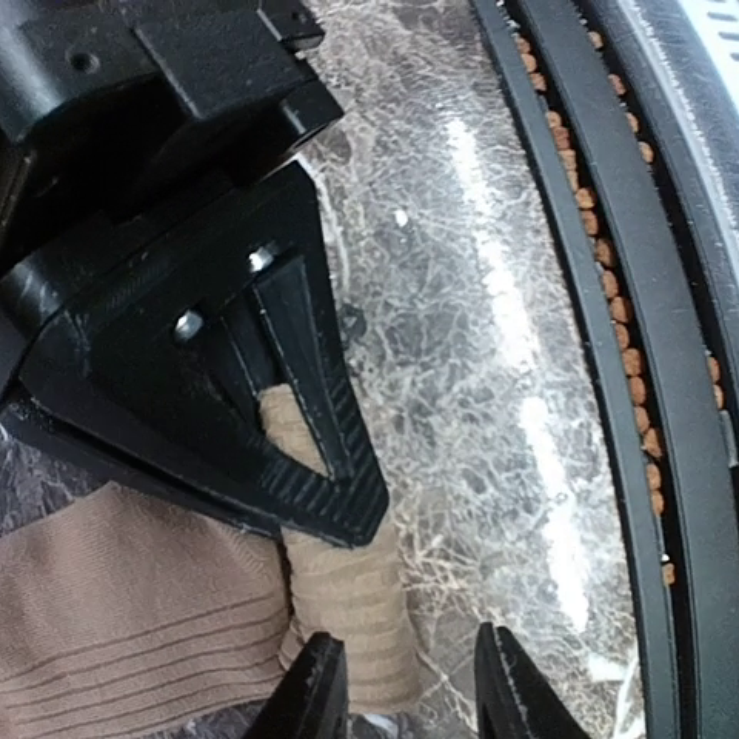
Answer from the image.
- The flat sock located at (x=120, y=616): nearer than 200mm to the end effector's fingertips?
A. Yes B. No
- A
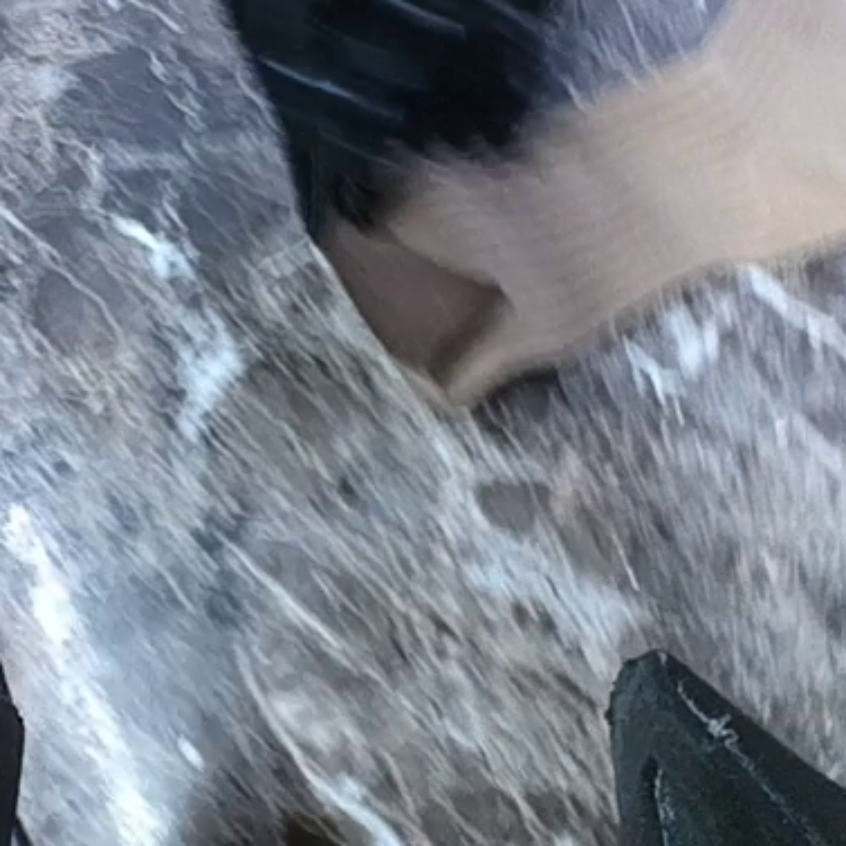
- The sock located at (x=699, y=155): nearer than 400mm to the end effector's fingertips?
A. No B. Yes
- B
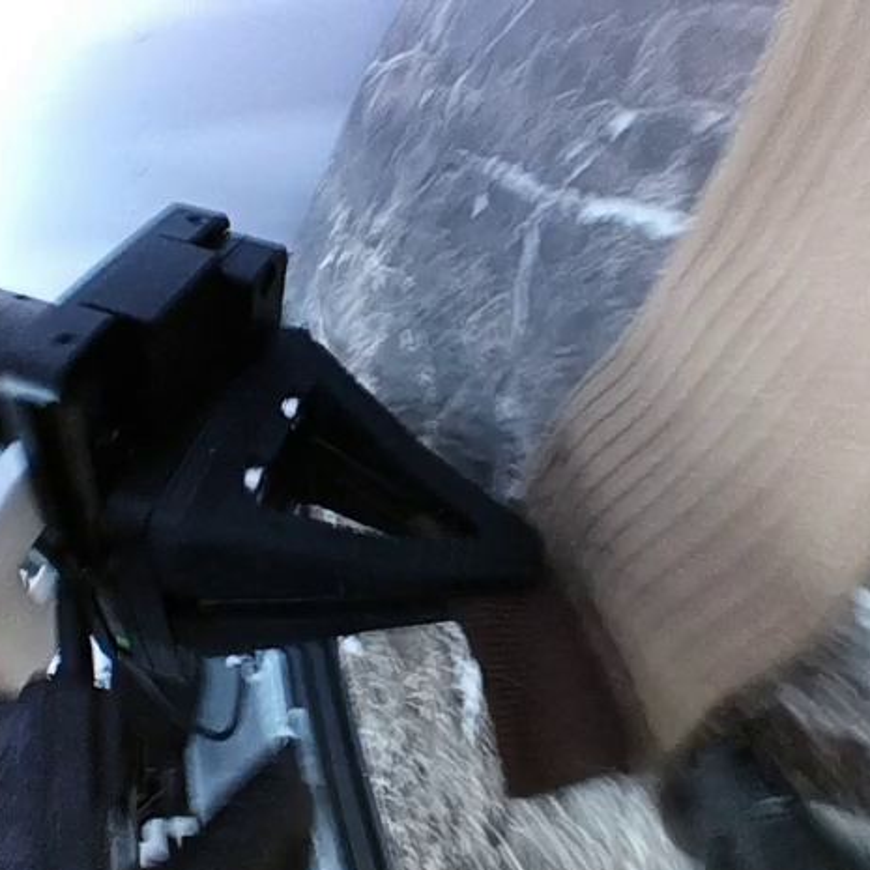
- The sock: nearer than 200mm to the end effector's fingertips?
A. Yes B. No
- A
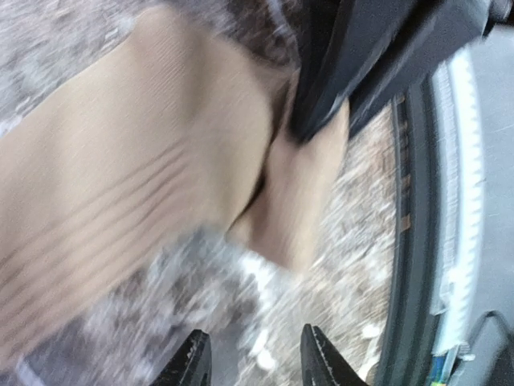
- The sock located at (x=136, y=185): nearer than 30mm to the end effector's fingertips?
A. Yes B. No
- B
